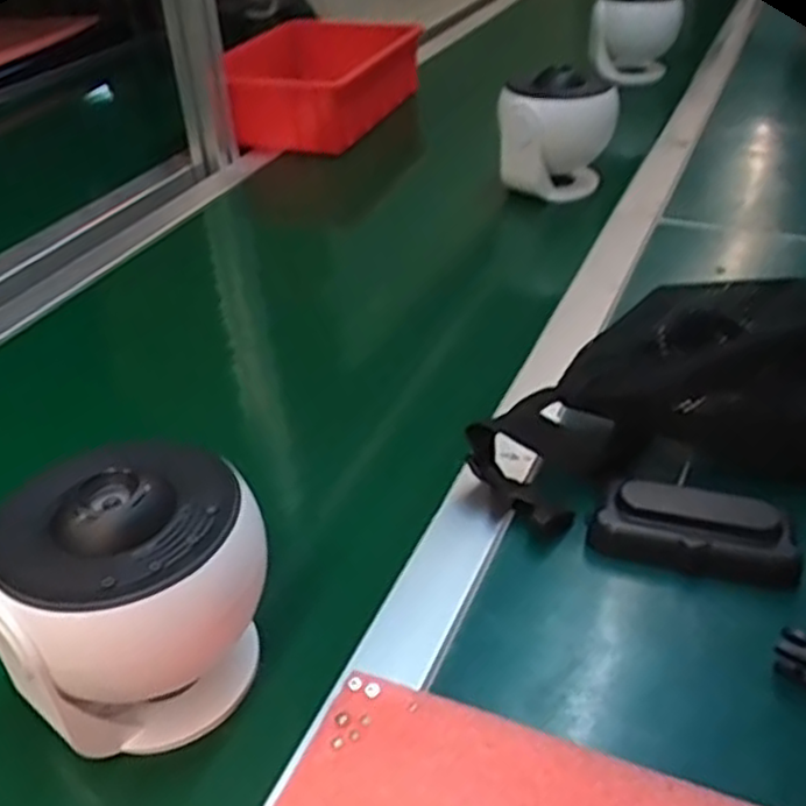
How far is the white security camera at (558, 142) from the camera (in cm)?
90.6
